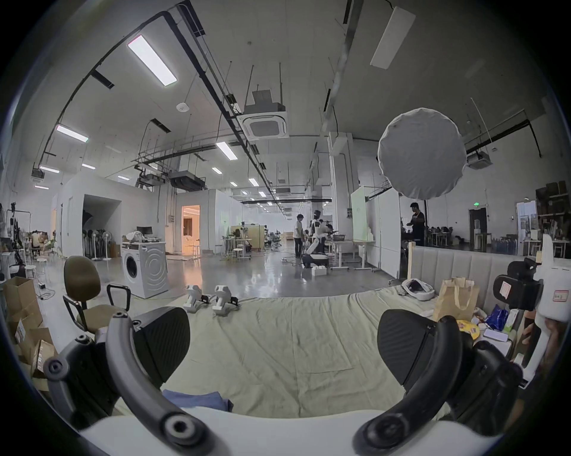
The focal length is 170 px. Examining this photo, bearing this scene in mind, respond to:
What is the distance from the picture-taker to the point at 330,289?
9.075ft

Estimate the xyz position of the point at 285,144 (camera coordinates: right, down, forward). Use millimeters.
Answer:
(11, -3823, 7060)

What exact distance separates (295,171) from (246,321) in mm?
8161

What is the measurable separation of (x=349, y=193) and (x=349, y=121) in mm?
2852

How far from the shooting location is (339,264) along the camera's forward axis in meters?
4.072

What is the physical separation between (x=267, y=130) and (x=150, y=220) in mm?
6568

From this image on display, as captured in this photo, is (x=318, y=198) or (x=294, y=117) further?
(x=318, y=198)

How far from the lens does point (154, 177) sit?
18.677 ft

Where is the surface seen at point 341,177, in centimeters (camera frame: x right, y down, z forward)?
(223.6, -204.2, 633.9)

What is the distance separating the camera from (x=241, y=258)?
6020 mm

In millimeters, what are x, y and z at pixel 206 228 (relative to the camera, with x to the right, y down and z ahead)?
(-3514, -18, 6987)

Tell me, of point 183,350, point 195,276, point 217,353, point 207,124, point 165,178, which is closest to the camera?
point 183,350

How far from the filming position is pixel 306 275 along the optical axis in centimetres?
375.8

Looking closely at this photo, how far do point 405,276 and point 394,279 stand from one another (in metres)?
0.300

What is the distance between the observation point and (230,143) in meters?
4.589

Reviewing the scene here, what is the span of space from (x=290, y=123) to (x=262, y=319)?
6717 mm

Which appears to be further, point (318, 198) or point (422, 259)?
point (318, 198)

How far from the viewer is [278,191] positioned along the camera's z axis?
26.432 feet

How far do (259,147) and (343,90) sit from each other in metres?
4.627

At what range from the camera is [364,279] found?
3074mm

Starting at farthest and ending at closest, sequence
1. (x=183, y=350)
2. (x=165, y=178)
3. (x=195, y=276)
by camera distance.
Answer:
1. (x=165, y=178)
2. (x=195, y=276)
3. (x=183, y=350)

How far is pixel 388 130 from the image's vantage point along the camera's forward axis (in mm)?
1017

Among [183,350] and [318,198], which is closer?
[183,350]
